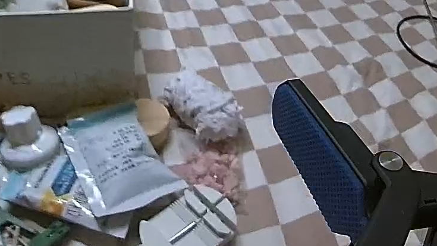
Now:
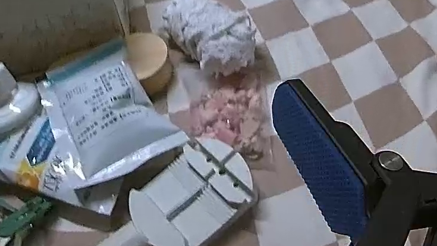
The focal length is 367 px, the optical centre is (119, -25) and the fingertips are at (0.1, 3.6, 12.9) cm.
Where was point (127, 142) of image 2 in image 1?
[141, 183]
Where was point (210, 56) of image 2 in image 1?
[206, 126]
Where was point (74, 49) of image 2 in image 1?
[89, 103]
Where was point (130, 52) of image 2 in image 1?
[140, 113]
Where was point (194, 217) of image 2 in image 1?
[191, 243]
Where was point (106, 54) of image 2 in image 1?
[121, 112]
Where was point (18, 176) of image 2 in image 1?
[43, 203]
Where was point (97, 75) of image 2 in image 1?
[115, 129]
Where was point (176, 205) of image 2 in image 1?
[177, 233]
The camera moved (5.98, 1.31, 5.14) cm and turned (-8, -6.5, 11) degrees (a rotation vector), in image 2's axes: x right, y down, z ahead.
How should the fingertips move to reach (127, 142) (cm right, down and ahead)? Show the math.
Match in image 1: (141, 183)
Lens distortion: too large to triangulate
Depth by eye ≈ 18.2 cm
Right of the camera ≈ 0.4 cm
Down from the camera ≈ 8.9 cm
From the fingertips = (right, down, depth) − fingertips = (0.4, 8.9, 18.2) − (0.1, 3.6, 12.9) = (0.3, 5.3, 5.3) cm
Would closing now pinch that exact spot? no
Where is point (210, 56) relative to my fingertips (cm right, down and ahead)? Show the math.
Match in image 1: (206, 126)
Lens distortion: too large to triangulate
Depth by eye ≈ 21.7 cm
Right of the camera ≈ 5.6 cm
Down from the camera ≈ 5.0 cm
From the fingertips = (right, down, depth) − fingertips = (5.6, 5.0, 21.7) − (0.1, 3.6, 12.9) = (5.5, 1.4, 8.8) cm
Would closing now pinch that exact spot? no
